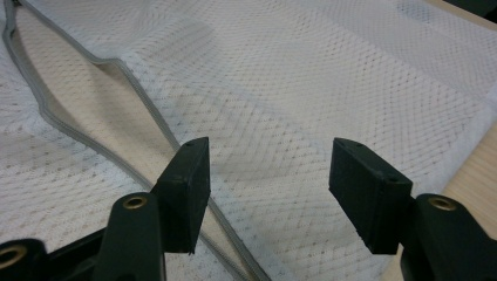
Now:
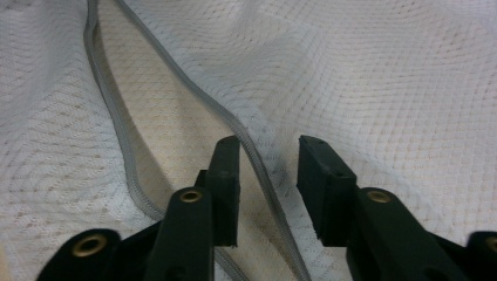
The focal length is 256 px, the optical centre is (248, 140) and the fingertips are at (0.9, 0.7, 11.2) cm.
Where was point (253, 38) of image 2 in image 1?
[149, 27]
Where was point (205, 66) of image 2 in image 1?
[110, 48]
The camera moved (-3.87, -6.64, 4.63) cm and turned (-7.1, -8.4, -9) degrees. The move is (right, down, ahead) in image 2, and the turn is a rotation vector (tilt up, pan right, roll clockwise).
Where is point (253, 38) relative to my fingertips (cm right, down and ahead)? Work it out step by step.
In image 1: (149, 27)
Lens distortion: small
Without the rotation = (149, 27) rotated by (7.1, 8.4, 9) degrees = (206, -20)
Disparity in y = -20 - 38 = -58 px
Pixels from centre = -20 - 140 = -160 px
Depth = (focal length * move down - pixels from centre * move ahead) / disparity = (256 * (-6.64) - (-160) * 4.63) / (-58) = (-1699.84 - (-740.8)) / (-58) = -959.04 / (-58) = 16.5 cm
Right of the camera = (x - centre x) * depth / focal length = (253 - 248) * 16.5 / 256 = 0.3 cm
Down from the camera = (y - centre y) * depth / focal length = (38 - 140) * 16.5 / 256 = -6.6 cm
From the fingertips = (right, down, depth) - fingertips = (0.3, -6.6, 16.5) - (0.9, 0.7, 11.2) = (-0.6, -7.3, 5.3) cm
Between the fingers? no
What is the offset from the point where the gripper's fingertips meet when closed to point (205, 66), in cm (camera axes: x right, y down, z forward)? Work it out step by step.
In image 1: (110, 48)
Lens distortion: small
Without the rotation = (110, 48) rotated by (7.1, 8.4, 9) degrees = (167, 0)
Disparity in y = 0 - 66 = -66 px
Pixels from centre = 0 - 140 = -140 px
Depth = (focal length * move down - pixels from centre * move ahead) / disparity = (256 * (-6.64) - (-140) * 4.63) / (-66) = (-1699.84 - (-648.2)) / (-66) = -1051.64 / (-66) = 15.9 cm
Right of the camera = (x - centre x) * depth / focal length = (205 - 248) * 15.9 / 256 = -2.7 cm
Down from the camera = (y - centre y) * depth / focal length = (66 - 140) * 15.9 / 256 = -4.6 cm
From the fingertips = (right, down, depth) - fingertips = (-2.7, -4.6, 15.9) - (0.9, 0.7, 11.2) = (-3.6, -5.3, 4.7) cm
Between the fingers? no
